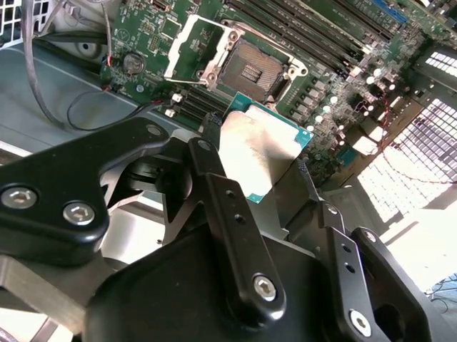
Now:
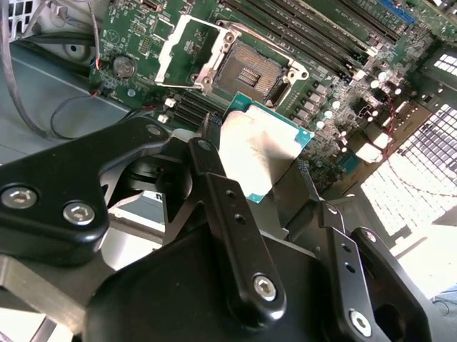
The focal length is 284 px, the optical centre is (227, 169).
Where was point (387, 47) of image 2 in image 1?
[381, 45]
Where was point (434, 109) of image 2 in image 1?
[426, 103]
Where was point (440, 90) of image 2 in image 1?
[431, 86]
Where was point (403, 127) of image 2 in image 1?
[397, 121]
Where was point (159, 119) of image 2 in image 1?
[166, 113]
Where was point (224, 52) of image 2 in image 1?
[228, 50]
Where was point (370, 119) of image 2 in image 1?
[366, 113]
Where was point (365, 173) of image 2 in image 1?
[361, 165]
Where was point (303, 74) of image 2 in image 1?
[303, 71]
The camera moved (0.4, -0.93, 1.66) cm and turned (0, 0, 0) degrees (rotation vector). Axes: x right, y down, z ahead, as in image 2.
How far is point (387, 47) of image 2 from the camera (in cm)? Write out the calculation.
Match in image 1: (381, 45)
Lens distortion: small
Corrected for the turn = (381, 45) rotated by (0, 0, 0) degrees = (381, 45)
Disparity in x = 381 - 387 = -6 px, too small to triangulate
Depth by eye: about 26.4 cm
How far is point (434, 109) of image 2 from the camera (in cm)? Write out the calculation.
Match in image 1: (426, 103)
Lens distortion: small
Corrected for the turn = (426, 103) rotated by (0, 0, 0) degrees = (426, 103)
Disparity in x = 426 - 434 = -8 px, too small to triangulate
Depth by eye: about 26.5 cm
